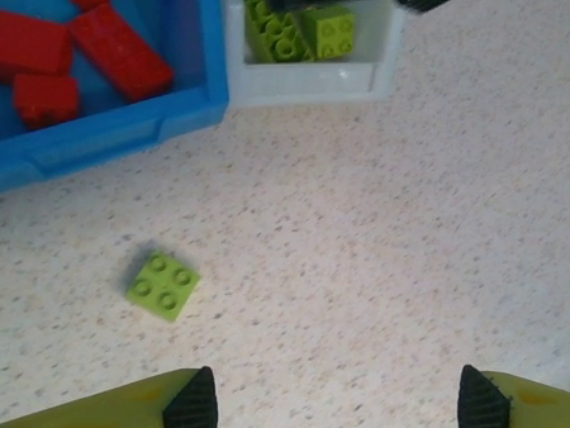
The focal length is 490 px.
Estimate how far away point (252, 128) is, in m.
0.35
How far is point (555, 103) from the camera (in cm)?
46.8
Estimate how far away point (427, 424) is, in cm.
34.0
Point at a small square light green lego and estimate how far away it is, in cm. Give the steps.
Position in the image: (164, 288)
Opposite edges: (148, 309), (178, 259)
Span in the image = √((178 - 148)² + (309 - 259)²) = 58 px
Actual span ≈ 3.3 cm
Distance = focal length × actual span / span in the image = 490 × 3.3 / 58 = 27.9 cm
